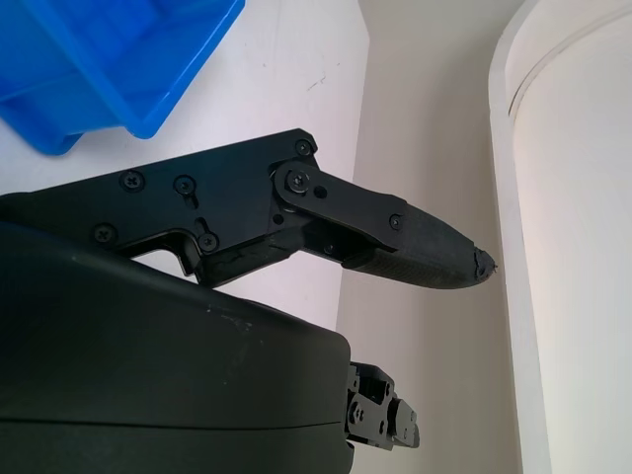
**Where along the depth axis is the spot at pixel (x=264, y=187), counting from the camera? Roughly is fine.**
0.08 m

**How far away does the spot at pixel (x=422, y=94) sit from the point where this was shot? Roughly is fine.**
0.62 m

**the depth at the spot at pixel (x=439, y=167)? Roughly is fine.**
0.55 m

**How far into the scene is the spot at pixel (x=38, y=121), counting from the camera? Roughly is fine.**
0.19 m

